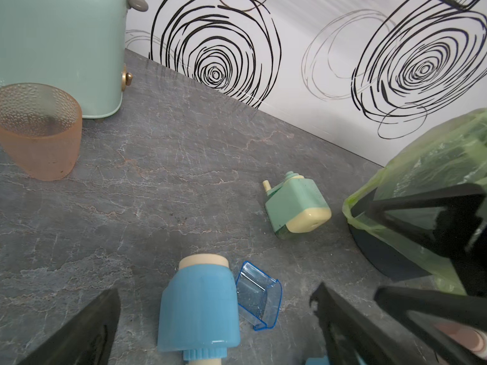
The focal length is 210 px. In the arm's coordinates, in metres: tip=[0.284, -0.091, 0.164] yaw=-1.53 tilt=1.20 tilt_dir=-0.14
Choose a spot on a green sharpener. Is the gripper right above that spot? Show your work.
Green sharpener: pixel (298, 210)
Spot straight below the gripper: (146, 332)
Error right in the image ≈ 0.168 m
Error up in the image ≈ 0.132 m
Image right, in the arm's axes = (cos(yaw), sin(yaw)) = (cos(-1.53), sin(-1.53)) = (0.041, -0.999)
Image up, in the arm's axes = (-sin(yaw), cos(yaw)) = (0.999, 0.041)
Move = error right × image right + error up × image up = 0.168 × (0.041, -0.999) + 0.132 × (0.999, 0.041) = (0.139, -0.162) m
Target = tip + move = (0.284, -0.091) + (0.139, -0.162) = (0.423, -0.253) m
Length of the move = √(0.139² + (-0.162)²) = 0.213 m
Lined up (within 0.02 m)? 0.213 ≥ 0.02, so no
